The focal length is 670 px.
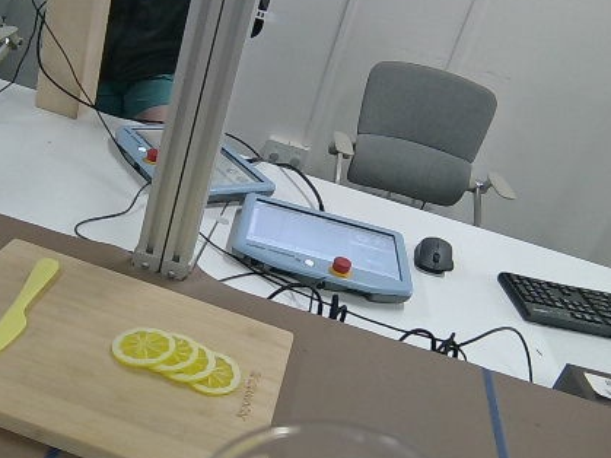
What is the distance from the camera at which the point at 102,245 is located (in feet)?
2.588

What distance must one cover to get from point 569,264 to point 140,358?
1092 millimetres

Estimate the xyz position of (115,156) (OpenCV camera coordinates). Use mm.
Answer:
(-366, -140, 1281)

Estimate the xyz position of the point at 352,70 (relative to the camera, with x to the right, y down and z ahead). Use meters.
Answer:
(0.176, -0.603, 2.594)

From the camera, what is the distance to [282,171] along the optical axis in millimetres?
1415

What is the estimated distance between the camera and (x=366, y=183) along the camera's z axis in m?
2.286

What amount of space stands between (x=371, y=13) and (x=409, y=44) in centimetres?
18.1

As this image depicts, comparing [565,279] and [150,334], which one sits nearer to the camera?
[150,334]

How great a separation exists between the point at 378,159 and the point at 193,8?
5.391 feet

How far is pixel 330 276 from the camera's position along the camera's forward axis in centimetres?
104.8

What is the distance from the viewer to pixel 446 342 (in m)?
0.876

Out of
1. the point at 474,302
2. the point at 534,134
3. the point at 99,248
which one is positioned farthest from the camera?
the point at 534,134

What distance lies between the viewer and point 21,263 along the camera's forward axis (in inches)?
27.23

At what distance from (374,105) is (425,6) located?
0.499 metres

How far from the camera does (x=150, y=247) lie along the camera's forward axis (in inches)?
29.82

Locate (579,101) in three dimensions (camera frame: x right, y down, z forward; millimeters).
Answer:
(1016, -475, 2595)

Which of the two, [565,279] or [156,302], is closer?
[156,302]

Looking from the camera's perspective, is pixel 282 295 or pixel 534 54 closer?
pixel 282 295

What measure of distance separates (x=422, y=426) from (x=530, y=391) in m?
0.182

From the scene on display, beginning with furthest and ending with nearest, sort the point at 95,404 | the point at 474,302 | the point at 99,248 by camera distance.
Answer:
1. the point at 474,302
2. the point at 99,248
3. the point at 95,404

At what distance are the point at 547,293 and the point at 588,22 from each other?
5.229 ft

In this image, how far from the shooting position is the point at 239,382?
634mm

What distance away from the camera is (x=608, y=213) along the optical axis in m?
2.770
